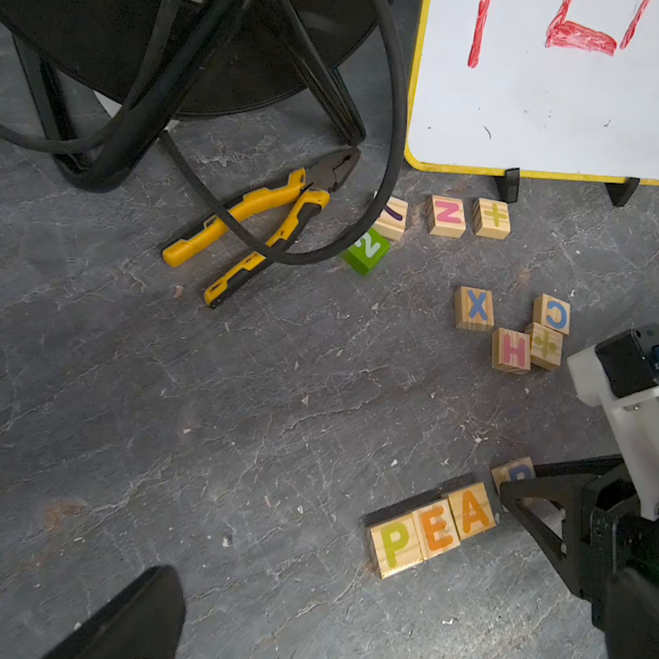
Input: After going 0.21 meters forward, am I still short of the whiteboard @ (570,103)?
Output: yes
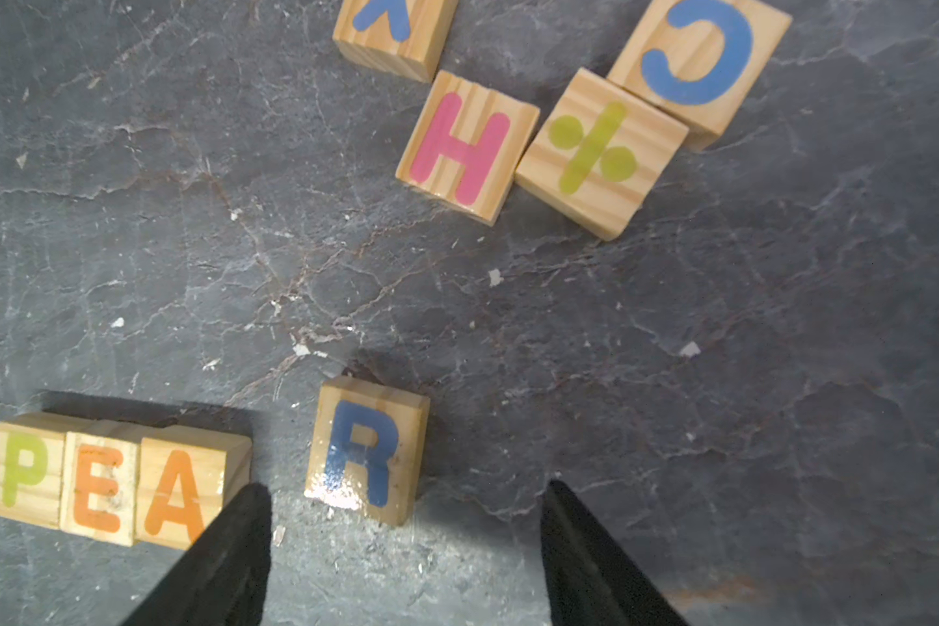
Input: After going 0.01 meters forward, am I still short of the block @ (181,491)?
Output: yes
